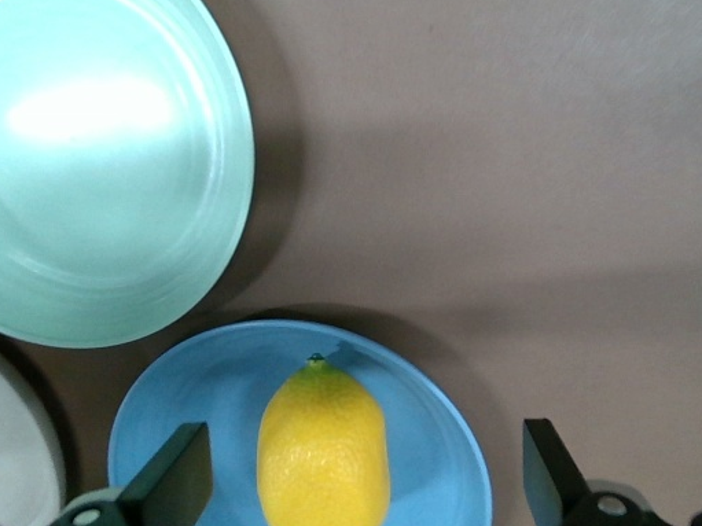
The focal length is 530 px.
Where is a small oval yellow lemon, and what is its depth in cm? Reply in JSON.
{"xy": [323, 475], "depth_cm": 21.3}
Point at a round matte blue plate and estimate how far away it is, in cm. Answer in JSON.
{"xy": [433, 452], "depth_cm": 26.0}
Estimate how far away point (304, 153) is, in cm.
23.9
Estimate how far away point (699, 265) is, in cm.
23.2
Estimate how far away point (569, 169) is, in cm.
22.8
